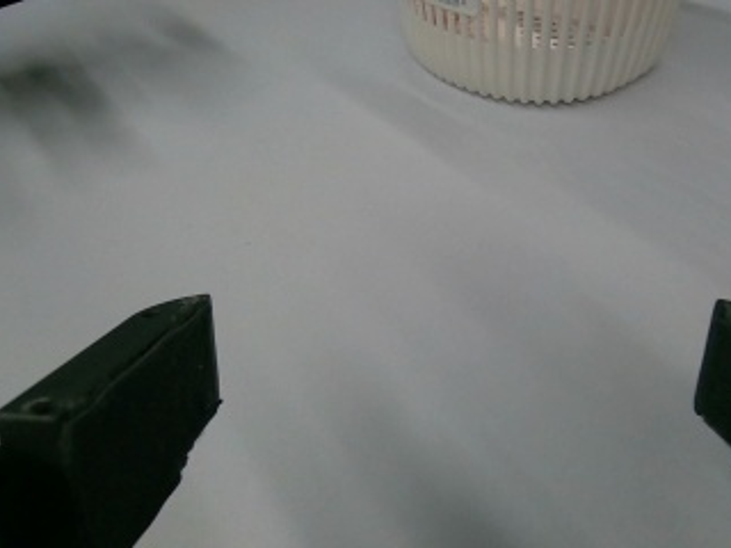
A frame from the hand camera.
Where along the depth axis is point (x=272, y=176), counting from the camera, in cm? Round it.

About 24 cm.

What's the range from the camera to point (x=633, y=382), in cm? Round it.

I'd estimate 15 cm.

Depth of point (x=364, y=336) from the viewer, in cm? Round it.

Maybe 18 cm.

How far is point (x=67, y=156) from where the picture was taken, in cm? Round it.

29 cm or so.

